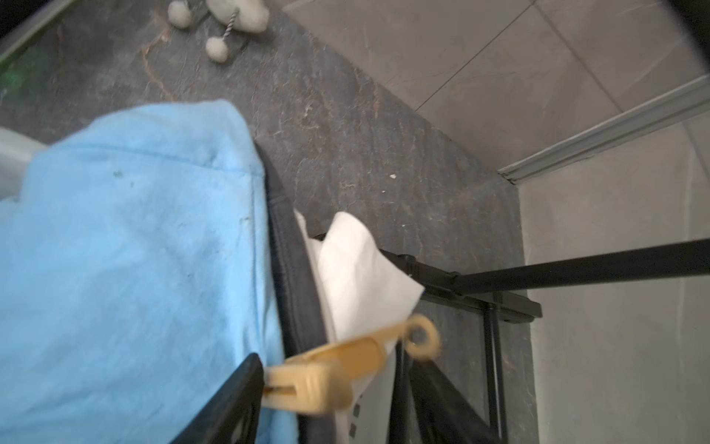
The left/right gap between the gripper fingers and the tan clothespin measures 1 cm to the left.
